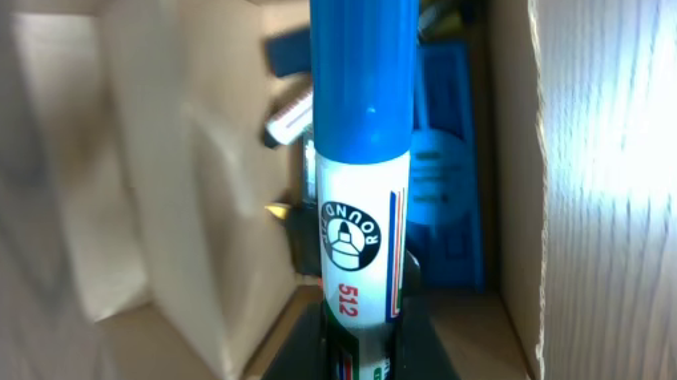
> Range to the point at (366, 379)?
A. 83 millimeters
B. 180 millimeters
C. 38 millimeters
A
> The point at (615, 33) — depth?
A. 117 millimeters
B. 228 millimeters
B
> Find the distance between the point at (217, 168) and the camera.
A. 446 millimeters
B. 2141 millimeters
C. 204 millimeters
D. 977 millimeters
C
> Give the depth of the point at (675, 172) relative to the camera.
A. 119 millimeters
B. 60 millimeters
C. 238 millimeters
C
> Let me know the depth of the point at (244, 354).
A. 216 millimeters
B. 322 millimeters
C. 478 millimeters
A
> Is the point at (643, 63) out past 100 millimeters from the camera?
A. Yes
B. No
A
